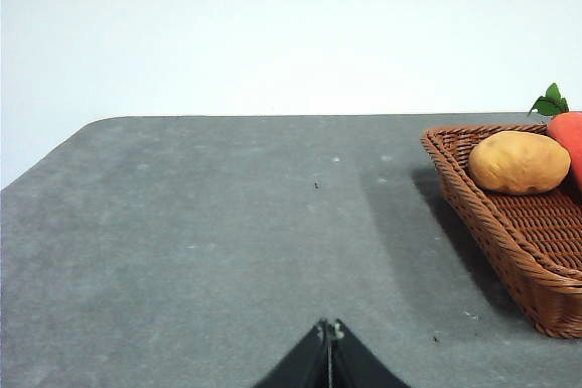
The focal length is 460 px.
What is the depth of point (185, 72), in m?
0.69
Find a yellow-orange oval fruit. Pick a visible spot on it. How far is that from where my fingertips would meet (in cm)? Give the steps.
Where the fingertips would meet: pixel (329, 334), depth ≈ 13.3 cm
Yellow-orange oval fruit: pixel (514, 161), depth ≈ 43.5 cm
Ahead = object depth - fingertip depth = 43.5 - 13.3 = 30.2 cm
Right of the fingertips ≈ 17.4 cm
Down from the fingertips ≈ -10.3 cm
Straight-line distance = √(ahead² + right² + down²) = √(30.2² + 17.4² + (-10.3)²) = 36.3 cm
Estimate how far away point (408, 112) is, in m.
0.76
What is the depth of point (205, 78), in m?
0.70
